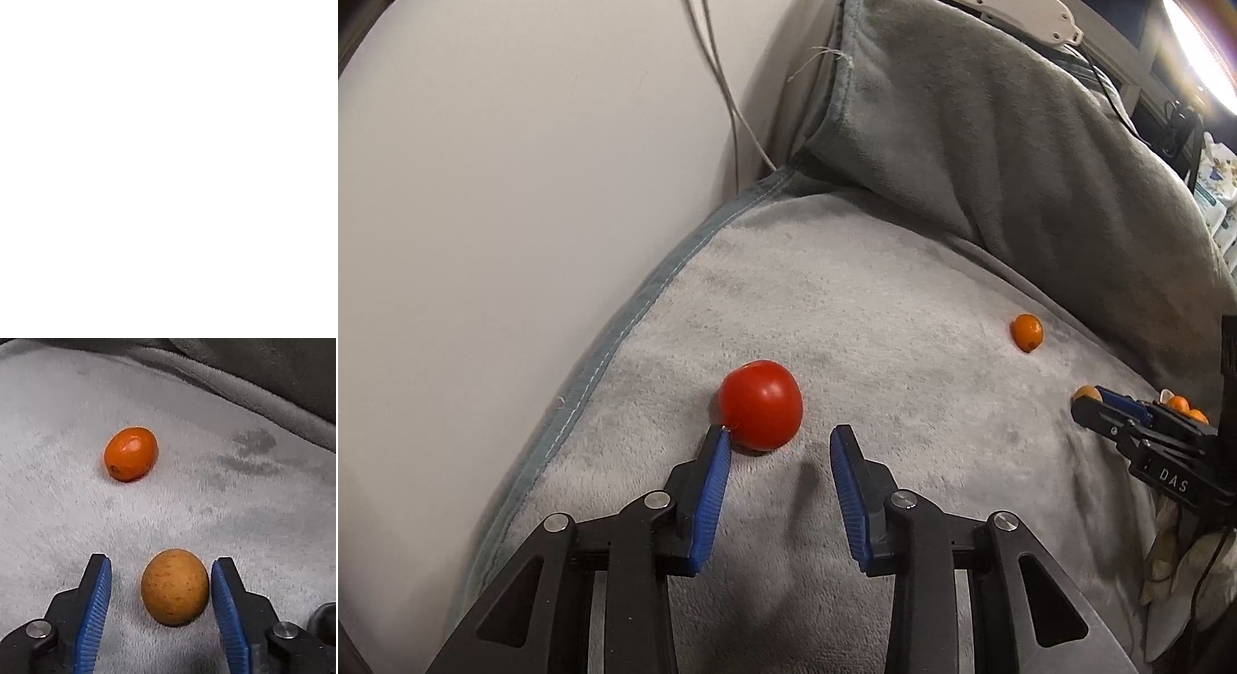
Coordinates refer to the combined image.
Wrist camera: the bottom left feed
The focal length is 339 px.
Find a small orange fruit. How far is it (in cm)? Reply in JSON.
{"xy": [131, 453], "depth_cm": 16.0}
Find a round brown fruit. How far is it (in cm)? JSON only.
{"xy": [175, 587], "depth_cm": 11.2}
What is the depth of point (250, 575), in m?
0.130
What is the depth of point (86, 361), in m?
0.239
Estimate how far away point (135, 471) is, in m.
0.162
